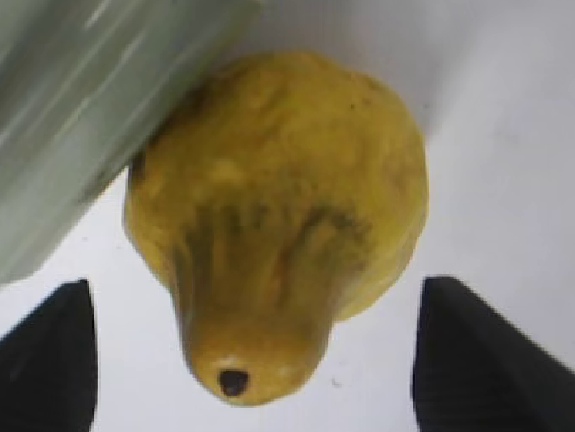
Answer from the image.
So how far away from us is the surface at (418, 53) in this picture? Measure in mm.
196 mm

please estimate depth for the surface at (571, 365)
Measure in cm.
24.1 cm

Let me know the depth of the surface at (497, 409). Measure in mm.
89 mm

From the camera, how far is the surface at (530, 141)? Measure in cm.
20.7 cm

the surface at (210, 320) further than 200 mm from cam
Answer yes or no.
no

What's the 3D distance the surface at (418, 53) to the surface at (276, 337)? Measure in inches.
4.0 in

